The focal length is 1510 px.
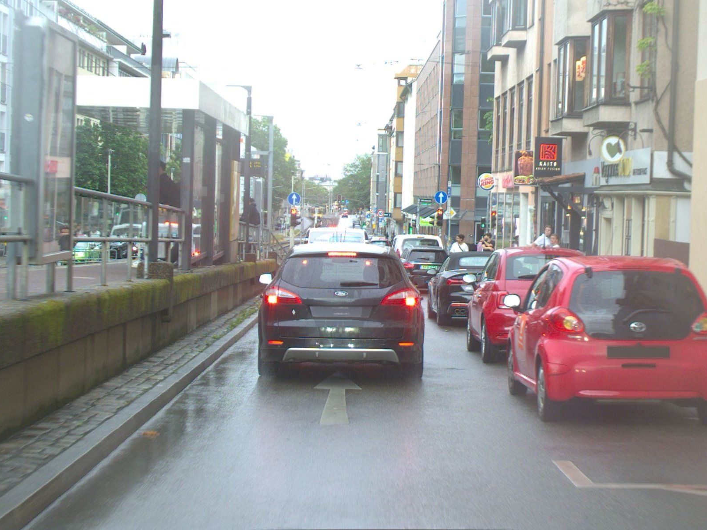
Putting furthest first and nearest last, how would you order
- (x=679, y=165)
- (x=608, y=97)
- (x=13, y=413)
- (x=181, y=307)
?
(x=608, y=97) → (x=679, y=165) → (x=181, y=307) → (x=13, y=413)

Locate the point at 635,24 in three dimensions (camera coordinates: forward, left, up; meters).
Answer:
(30.62, -5.73, 4.85)

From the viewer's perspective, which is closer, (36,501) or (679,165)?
(36,501)

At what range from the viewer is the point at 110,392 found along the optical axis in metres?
13.8

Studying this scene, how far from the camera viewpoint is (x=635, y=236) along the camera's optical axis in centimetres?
3040

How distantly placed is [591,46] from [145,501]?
2724cm

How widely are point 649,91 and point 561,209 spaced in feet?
46.6

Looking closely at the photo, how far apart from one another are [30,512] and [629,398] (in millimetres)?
6229

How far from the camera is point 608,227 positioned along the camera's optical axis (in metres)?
33.9

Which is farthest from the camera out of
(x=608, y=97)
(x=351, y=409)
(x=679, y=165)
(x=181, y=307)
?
(x=608, y=97)

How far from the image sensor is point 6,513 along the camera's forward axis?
7709 millimetres

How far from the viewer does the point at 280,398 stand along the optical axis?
15.1m

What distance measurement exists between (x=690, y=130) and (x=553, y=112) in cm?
1615

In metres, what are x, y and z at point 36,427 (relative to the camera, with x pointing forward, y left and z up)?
(10.69, 2.24, -1.13)

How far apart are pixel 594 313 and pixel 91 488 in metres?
5.22

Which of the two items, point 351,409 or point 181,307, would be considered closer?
point 351,409

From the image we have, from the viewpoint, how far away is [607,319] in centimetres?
1357

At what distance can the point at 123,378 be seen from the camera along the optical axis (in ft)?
47.4

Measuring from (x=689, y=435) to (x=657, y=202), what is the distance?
633 inches

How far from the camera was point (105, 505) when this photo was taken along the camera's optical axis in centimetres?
878

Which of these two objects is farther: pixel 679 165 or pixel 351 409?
pixel 679 165

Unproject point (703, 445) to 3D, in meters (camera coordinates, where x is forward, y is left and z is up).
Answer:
(12.20, -2.83, -1.45)

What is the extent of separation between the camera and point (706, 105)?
87.7 feet
